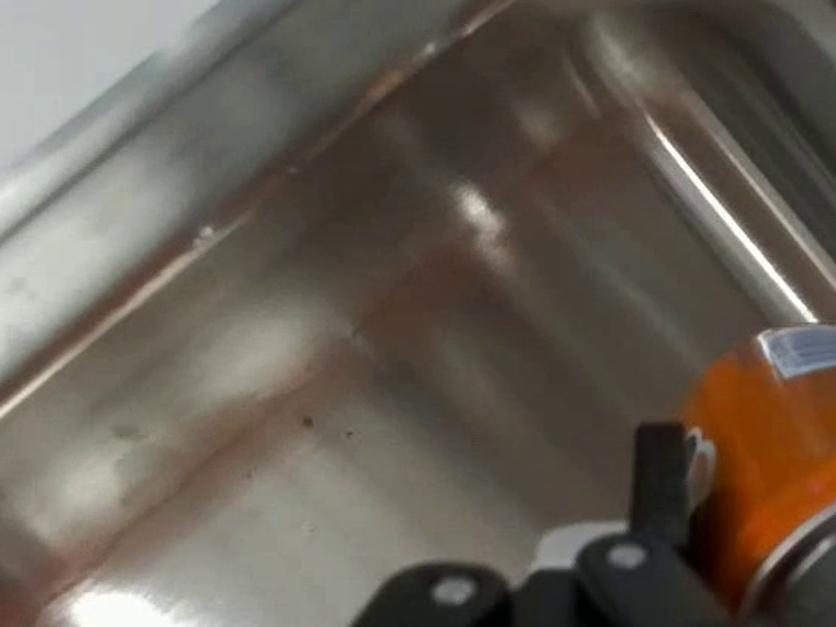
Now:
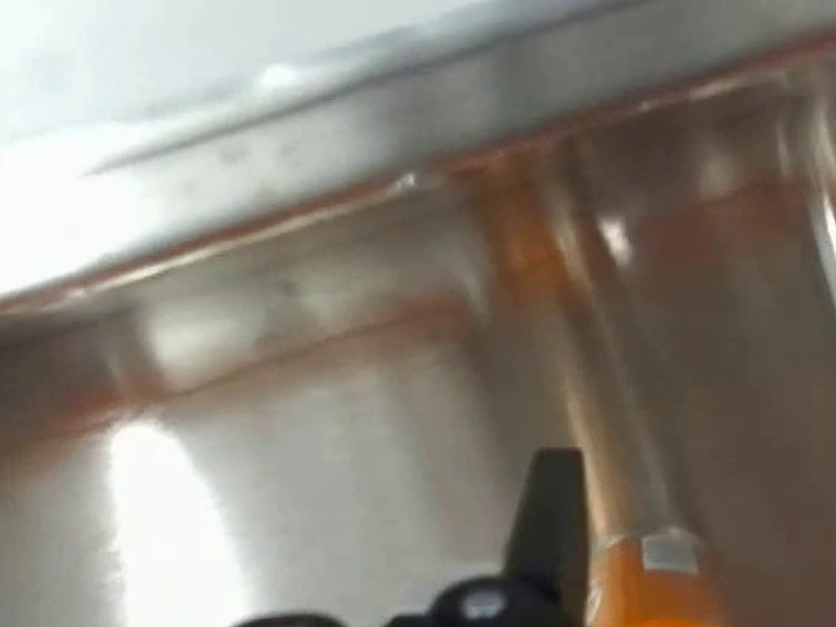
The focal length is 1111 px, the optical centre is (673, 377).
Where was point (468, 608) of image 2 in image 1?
on the gripper
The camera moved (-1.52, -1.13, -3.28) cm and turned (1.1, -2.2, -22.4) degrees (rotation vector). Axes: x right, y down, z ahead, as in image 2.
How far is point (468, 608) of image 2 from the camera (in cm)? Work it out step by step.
In image 1: it moves with the camera, so can't triangulate
Depth ≈ 11.4 cm
